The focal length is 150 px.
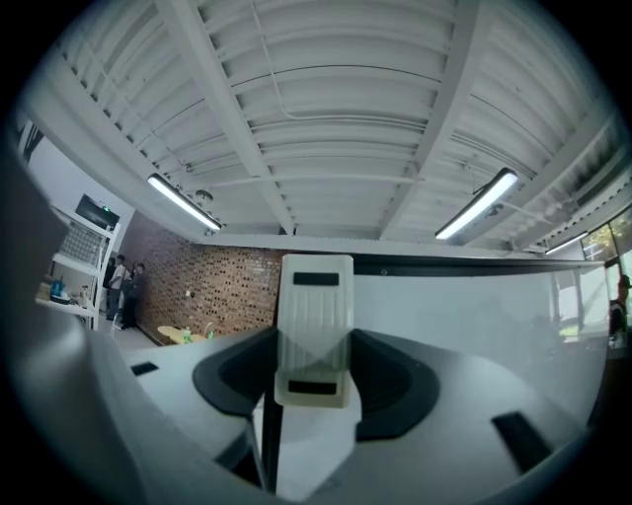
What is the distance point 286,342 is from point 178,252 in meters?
4.285

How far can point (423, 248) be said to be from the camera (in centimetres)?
217.3

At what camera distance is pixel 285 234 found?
2.656 meters

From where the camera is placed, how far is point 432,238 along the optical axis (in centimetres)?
221.2

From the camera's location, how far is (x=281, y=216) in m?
2.102

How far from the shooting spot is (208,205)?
220.6 centimetres

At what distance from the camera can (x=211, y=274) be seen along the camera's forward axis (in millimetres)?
2540

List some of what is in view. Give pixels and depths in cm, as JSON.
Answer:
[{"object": "white ribbed plastic eraser", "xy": [316, 329], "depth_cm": 9.0}]

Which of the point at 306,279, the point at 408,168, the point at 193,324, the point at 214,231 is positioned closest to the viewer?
the point at 306,279

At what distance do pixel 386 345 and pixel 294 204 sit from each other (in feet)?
7.026

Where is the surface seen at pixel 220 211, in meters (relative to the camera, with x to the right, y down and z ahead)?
(-1.644, -0.679, 2.367)

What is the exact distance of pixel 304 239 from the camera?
2.539 metres

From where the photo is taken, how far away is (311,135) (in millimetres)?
1095

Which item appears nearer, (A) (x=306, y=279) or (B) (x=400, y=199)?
(A) (x=306, y=279)

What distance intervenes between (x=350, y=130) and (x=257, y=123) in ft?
2.571

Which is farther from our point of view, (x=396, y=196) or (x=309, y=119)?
(x=396, y=196)

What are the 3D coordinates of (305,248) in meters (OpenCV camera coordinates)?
(-0.125, -0.026, 2.473)

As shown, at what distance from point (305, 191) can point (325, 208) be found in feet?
1.351
